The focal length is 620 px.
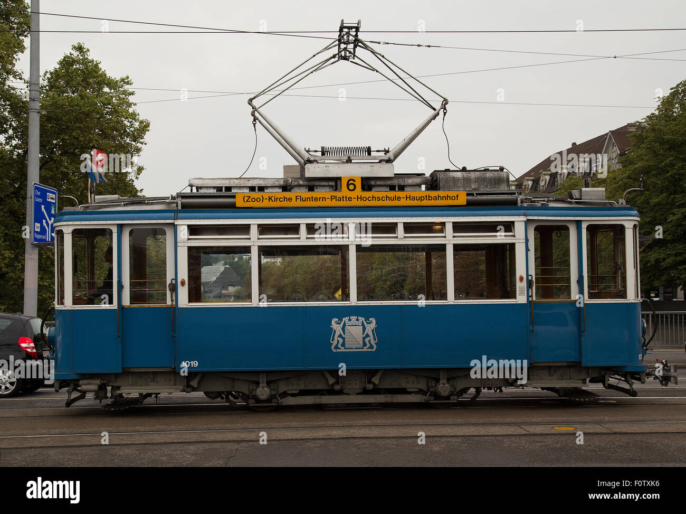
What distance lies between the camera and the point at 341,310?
9.22 meters

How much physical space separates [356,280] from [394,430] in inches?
89.1

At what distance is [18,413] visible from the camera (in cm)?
989

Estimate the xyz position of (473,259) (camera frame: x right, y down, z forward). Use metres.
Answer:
(2.00, 0.04, 9.51)

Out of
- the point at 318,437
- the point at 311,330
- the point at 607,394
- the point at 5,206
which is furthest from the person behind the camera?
the point at 5,206

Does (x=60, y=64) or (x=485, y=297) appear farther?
(x=60, y=64)

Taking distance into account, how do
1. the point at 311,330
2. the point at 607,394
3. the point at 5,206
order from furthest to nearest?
the point at 5,206, the point at 607,394, the point at 311,330

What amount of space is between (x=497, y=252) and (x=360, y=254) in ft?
7.03

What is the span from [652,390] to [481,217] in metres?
5.29

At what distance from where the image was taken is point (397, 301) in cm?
929

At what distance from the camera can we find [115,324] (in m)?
9.15

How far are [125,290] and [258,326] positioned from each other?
2.07 m

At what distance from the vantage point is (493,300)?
30.8 ft

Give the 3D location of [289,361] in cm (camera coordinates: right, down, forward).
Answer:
(-79, 154, 915)

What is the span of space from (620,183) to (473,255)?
1086 inches

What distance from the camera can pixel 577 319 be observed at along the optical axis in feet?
31.2

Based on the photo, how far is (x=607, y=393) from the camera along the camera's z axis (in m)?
11.3

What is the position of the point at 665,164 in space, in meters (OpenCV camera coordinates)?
(15.76, -4.54, 30.30)

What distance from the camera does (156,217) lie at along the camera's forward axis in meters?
9.31

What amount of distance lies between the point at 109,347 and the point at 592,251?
751cm

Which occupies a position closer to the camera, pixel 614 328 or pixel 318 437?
pixel 318 437

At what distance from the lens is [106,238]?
935 cm

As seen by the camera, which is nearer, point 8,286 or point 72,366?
point 72,366
